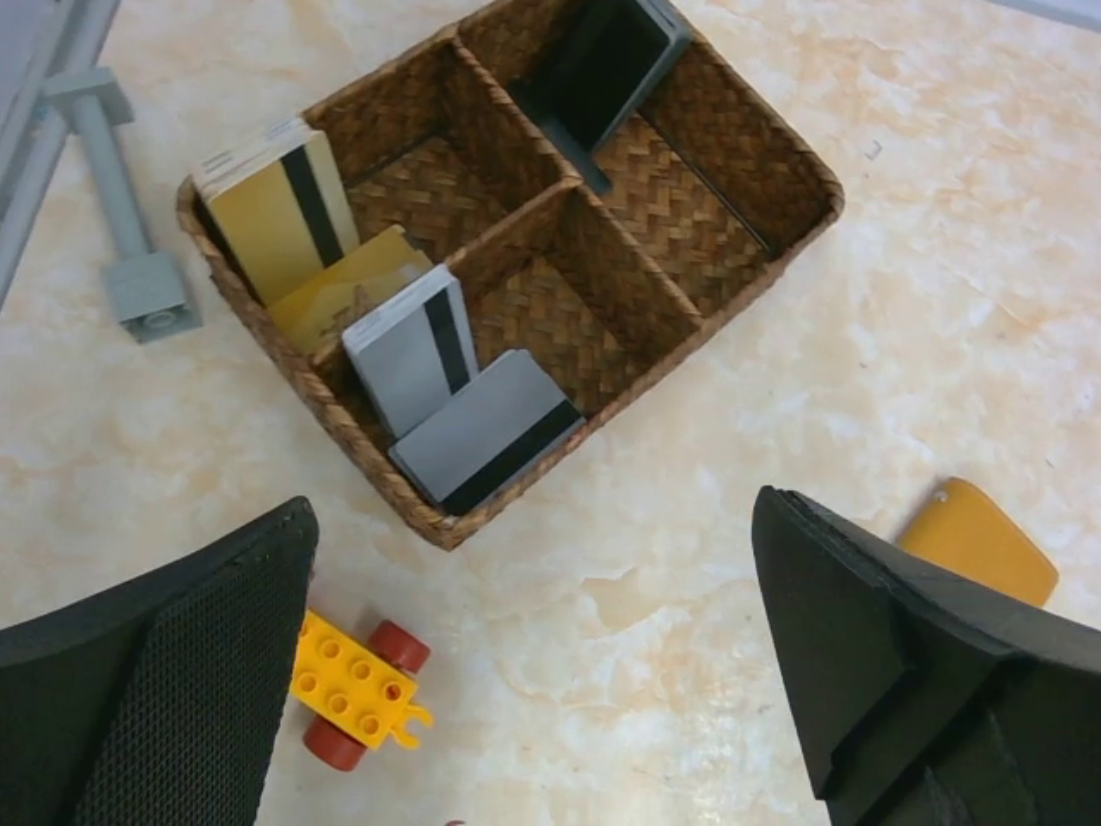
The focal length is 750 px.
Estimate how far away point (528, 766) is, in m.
0.347
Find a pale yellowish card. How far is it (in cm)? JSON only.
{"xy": [272, 215], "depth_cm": 33.2}
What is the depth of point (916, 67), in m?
0.503
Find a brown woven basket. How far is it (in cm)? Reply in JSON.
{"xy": [811, 179], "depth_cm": 37.5}
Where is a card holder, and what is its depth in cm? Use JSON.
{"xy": [979, 539], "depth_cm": 40.1}
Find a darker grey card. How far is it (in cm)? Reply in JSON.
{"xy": [485, 436], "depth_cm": 37.0}
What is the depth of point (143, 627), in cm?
8.2
